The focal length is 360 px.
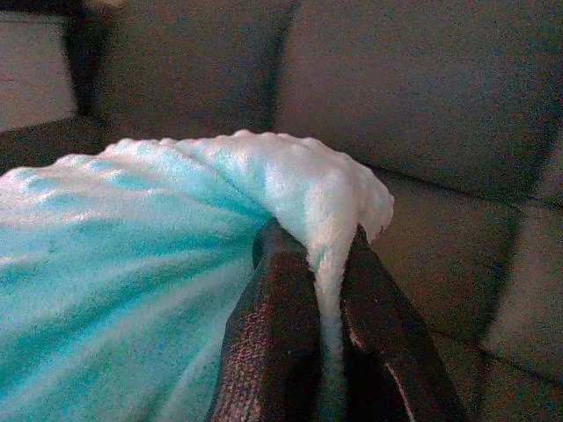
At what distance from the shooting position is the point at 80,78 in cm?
98.8

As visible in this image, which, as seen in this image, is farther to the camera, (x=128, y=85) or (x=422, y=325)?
(x=128, y=85)

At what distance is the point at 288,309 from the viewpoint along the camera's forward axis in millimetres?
61

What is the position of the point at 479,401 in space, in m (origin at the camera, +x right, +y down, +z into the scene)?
(0.280, 0.275, 0.501)

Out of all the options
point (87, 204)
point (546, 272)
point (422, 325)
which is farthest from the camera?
point (546, 272)

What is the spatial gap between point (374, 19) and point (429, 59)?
0.413 feet

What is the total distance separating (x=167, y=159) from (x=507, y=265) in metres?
0.61

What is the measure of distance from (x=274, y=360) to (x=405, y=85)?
62.7 centimetres

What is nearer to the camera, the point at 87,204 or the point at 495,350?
the point at 87,204

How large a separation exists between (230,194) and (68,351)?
5.5cm

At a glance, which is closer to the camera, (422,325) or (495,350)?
(422,325)

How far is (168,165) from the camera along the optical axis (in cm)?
11.8

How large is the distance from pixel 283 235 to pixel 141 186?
0.06 m

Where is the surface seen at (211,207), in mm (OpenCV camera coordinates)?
(-21, 0, 105)

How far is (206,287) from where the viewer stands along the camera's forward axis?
0.10 meters

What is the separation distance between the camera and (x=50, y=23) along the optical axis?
961mm

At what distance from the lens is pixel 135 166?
0.411 ft

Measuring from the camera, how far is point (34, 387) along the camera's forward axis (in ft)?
0.23

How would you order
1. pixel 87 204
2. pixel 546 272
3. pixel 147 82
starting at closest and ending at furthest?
pixel 87 204, pixel 546 272, pixel 147 82

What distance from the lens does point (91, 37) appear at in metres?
0.93

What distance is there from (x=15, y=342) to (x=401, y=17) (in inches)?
26.89

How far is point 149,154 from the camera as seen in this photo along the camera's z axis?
12.7 cm

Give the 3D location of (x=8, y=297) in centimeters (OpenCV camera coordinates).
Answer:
(-6.3, 2.1, 8.1)
